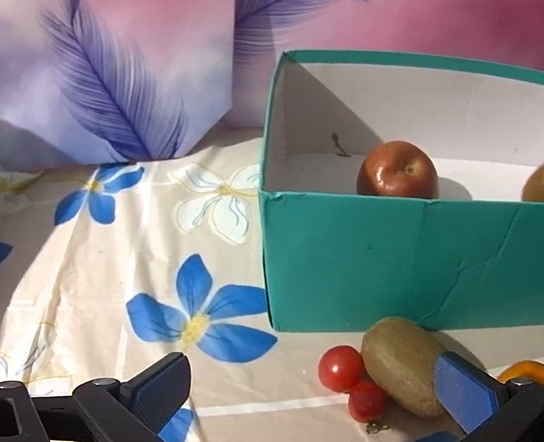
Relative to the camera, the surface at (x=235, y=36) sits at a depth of forty centimetres.
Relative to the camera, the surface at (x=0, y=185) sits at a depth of thirty-seven centimetres.
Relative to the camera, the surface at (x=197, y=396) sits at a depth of twenty-four centimetres.
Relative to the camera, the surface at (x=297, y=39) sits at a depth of forty centimetres.
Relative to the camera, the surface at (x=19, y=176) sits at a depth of thirty-nine centimetres.
